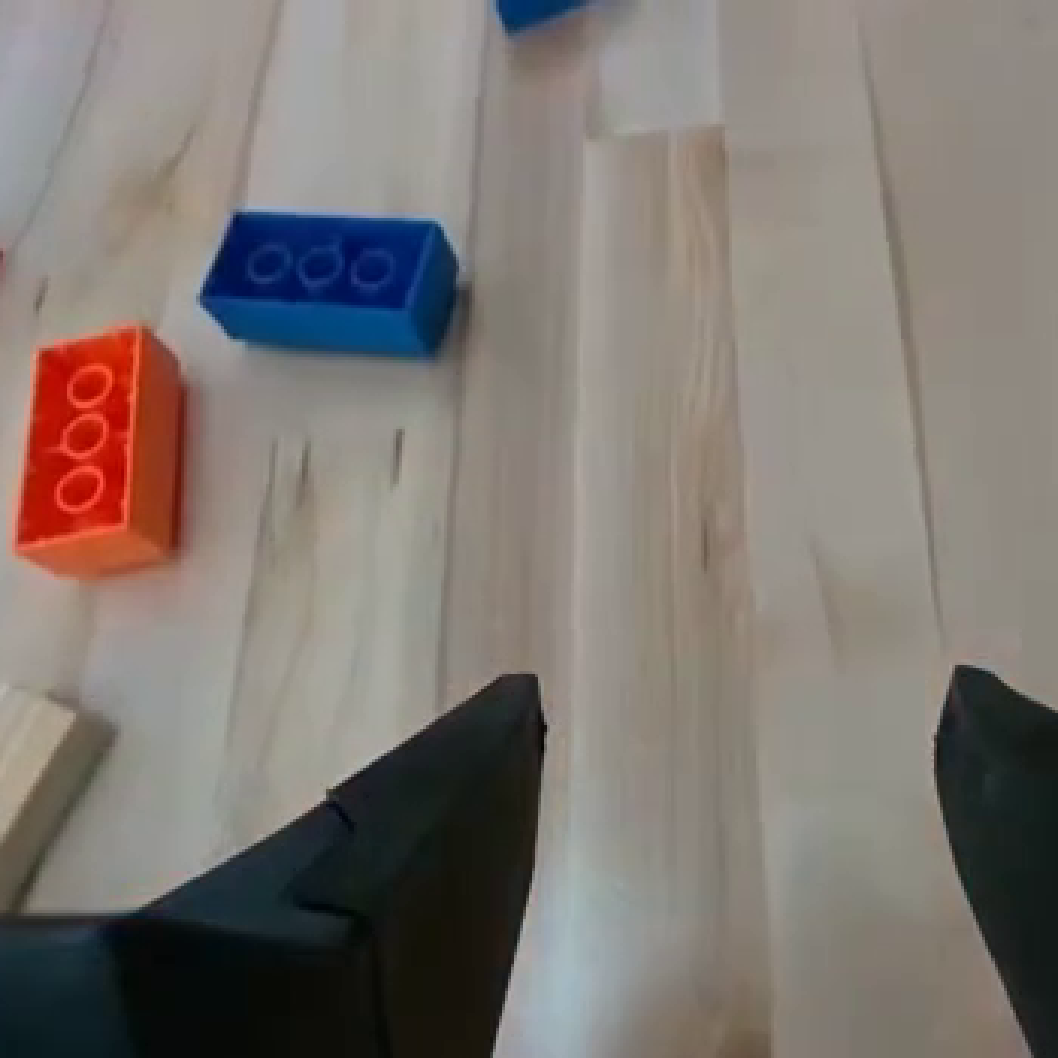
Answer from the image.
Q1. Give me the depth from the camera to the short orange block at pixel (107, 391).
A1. 10.3 inches.

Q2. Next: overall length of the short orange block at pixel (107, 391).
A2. 2.7 inches.

